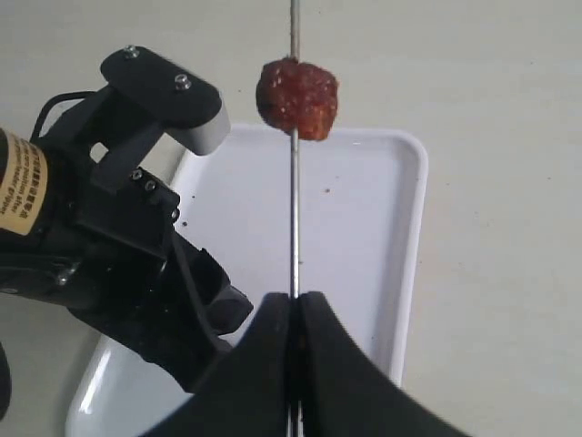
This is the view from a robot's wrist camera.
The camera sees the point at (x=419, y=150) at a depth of 31.5 centimeters.
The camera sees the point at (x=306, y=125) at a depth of 10.8 centimeters.
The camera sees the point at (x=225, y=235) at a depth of 32.7 centimeters.
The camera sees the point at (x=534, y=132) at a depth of 31.0 centimeters.
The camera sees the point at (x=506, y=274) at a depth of 26.6 centimeters.
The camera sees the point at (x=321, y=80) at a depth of 11.0 centimeters.
